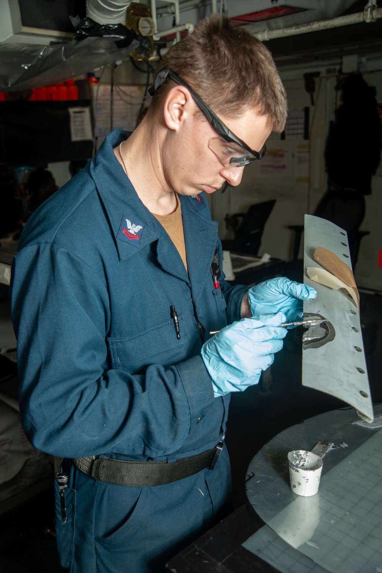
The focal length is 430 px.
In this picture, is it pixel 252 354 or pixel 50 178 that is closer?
pixel 252 354

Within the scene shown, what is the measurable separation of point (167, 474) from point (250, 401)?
80.8 inches

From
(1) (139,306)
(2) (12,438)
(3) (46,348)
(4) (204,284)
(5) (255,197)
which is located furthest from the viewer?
(5) (255,197)

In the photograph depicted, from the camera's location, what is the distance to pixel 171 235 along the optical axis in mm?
1091

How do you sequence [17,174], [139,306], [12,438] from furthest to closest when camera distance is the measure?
[17,174]
[12,438]
[139,306]

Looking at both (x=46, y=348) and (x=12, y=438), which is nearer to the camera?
(x=46, y=348)

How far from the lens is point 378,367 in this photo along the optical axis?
3217 millimetres

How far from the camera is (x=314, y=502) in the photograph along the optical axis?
3.23 feet

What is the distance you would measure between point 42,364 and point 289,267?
3445mm

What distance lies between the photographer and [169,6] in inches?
98.9

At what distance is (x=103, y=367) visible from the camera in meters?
0.94

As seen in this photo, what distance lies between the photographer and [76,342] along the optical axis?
30.9 inches

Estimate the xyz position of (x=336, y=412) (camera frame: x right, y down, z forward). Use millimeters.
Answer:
(455, 393, 1354)

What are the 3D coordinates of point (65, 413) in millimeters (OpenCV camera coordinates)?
(-226, 229, 785)

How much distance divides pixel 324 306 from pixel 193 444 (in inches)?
17.8

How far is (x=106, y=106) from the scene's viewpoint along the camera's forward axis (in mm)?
4629

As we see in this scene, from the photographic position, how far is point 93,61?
2.37m

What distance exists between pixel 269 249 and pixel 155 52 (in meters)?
2.94

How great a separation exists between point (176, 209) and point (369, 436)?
83 cm

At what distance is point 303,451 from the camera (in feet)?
3.51

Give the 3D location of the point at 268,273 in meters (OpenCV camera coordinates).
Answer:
(0.54, -0.09, 3.04)

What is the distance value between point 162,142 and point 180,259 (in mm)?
260

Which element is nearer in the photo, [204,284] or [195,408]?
[195,408]
